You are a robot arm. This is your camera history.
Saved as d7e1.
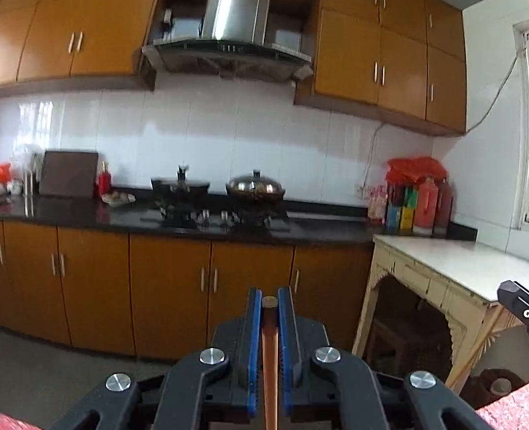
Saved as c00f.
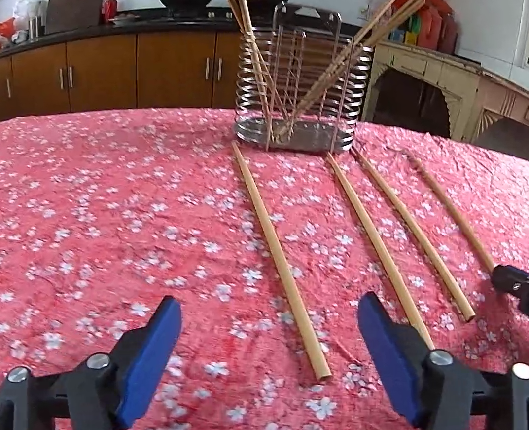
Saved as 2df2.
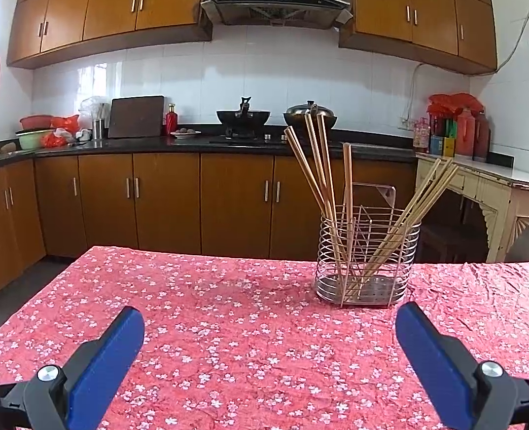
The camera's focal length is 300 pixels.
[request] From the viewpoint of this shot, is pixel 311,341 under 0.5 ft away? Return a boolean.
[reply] False
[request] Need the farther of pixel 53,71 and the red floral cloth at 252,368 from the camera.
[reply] pixel 53,71
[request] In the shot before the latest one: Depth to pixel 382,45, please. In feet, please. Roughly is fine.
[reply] 4
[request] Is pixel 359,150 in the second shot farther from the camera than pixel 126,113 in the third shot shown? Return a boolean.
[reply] False
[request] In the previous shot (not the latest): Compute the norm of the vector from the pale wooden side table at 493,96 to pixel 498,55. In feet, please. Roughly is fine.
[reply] 3
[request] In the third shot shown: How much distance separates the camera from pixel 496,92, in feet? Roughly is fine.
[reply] 5
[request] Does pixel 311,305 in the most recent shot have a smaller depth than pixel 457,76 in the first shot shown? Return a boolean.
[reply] True
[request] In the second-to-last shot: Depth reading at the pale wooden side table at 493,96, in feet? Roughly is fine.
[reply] 2
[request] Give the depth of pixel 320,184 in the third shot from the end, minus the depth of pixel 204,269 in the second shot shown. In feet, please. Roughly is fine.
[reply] 6
